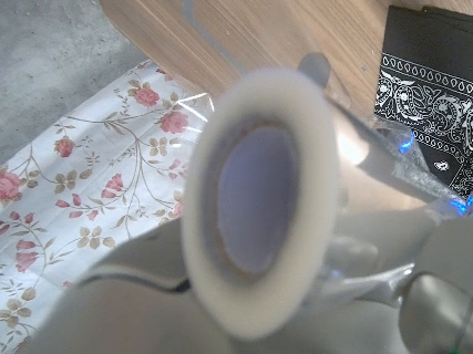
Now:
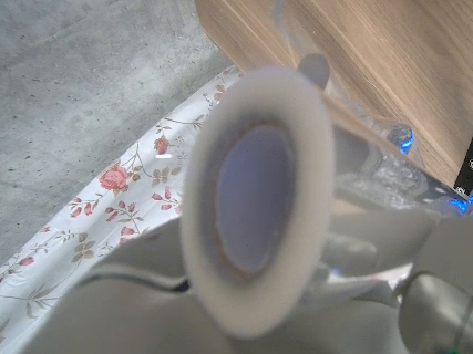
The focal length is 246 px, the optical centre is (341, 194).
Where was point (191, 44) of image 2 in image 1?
[94, 35]
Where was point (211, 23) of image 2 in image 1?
[116, 14]
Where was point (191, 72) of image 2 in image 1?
[97, 65]
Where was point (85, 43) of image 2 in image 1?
out of view
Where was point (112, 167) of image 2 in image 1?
out of view
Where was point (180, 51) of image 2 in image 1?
[80, 41]
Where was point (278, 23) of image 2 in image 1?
[191, 21]
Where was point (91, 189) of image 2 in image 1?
out of view
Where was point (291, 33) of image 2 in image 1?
[206, 31]
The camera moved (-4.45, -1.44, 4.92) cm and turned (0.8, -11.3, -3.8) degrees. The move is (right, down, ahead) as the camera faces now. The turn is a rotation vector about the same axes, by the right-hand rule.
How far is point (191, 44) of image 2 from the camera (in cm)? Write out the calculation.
In image 1: (94, 35)
Lens distortion: small, but non-square pixels can throw off triangulation
Depth ≈ 63.6 cm
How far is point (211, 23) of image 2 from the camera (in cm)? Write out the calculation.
In image 1: (116, 14)
Lens distortion: small, but non-square pixels can throw off triangulation
Depth ≈ 57.6 cm
